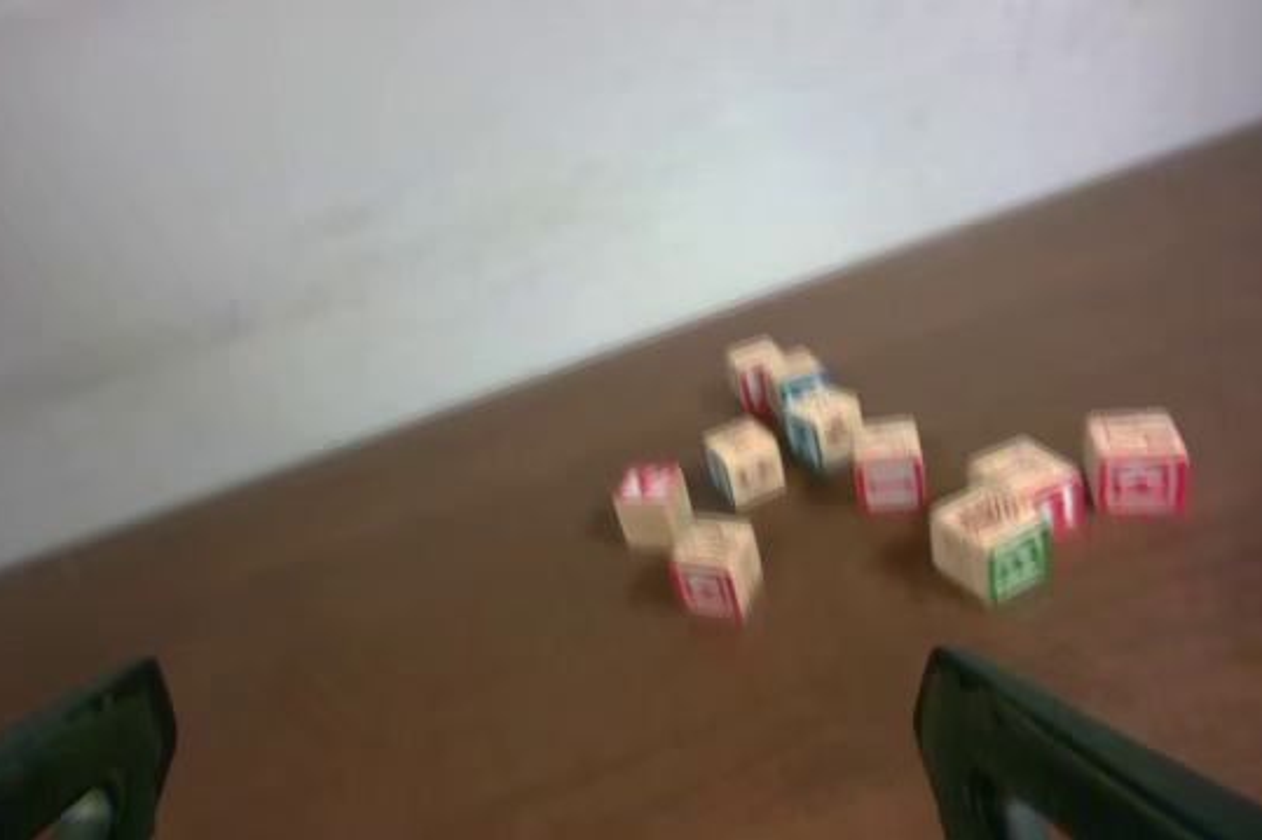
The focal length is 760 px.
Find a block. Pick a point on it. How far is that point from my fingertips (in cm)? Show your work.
Where the fingertips would meet: pixel (542, 692), depth ≈ 9.5 cm
Block: pixel (1134, 443), depth ≈ 31.9 cm
Forward = object depth − fingertip depth = 31.9 − 9.5 = 22.4 cm
Right of the fingertips ≈ 24.8 cm
Down from the fingertips ≈ -2.5 cm
Distance = √(forward² + right² + down²) = √(22.4² + 24.8² + (-2.5)²) = 33.5 cm
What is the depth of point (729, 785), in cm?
27.4
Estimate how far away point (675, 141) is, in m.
0.586
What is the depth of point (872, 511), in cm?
37.6
